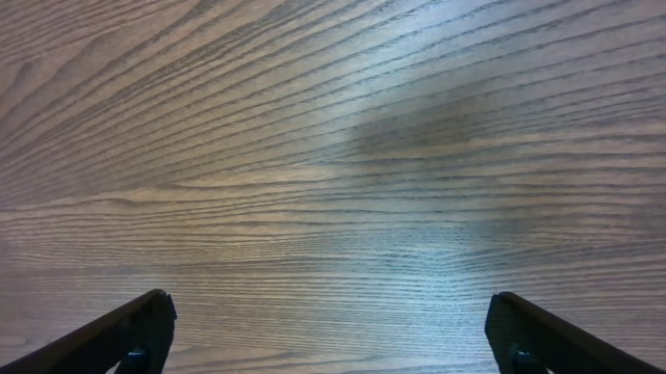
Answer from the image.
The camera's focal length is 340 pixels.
Q1. Find the real distance, not the image one, between the spot at pixel (595, 117) and the spot at pixel (497, 132).
1) 0.092 meters 2) 0.048 meters
A1. 2

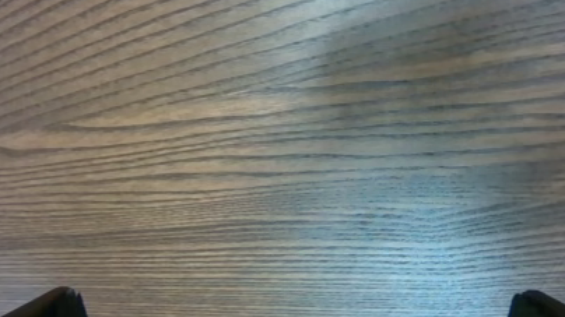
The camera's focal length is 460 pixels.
Q2. Find the real distance, not the image one, between the spot at pixel (79, 38) and the spot at pixel (474, 63).
1) 0.122 meters 2) 0.074 meters 3) 0.045 meters 4) 0.201 meters
A2. 4

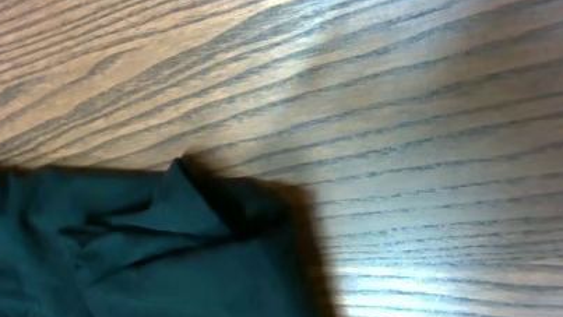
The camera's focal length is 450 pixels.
Q3. Find the real distance, not the image one, between the spot at pixel (71, 120) and the spot at pixel (503, 172).
1) 0.842 meters 2) 1.698 meters 3) 0.417 meters 4) 0.207 meters
A3. 4

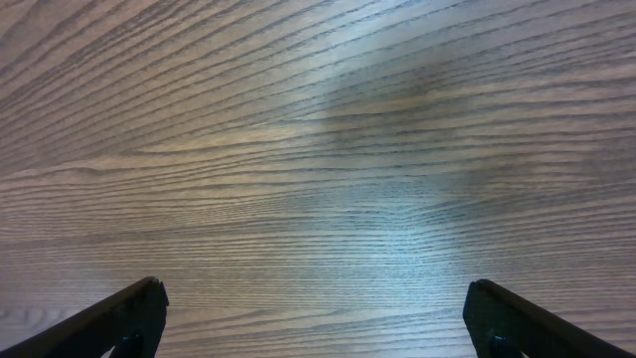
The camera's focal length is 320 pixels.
Q4. Find the real distance, not the image one, between the spot at pixel (500, 273) and the spot at pixel (329, 213).
1) 1.069 meters 2) 0.126 meters 3) 0.524 meters 4) 0.257 meters
A4. 2

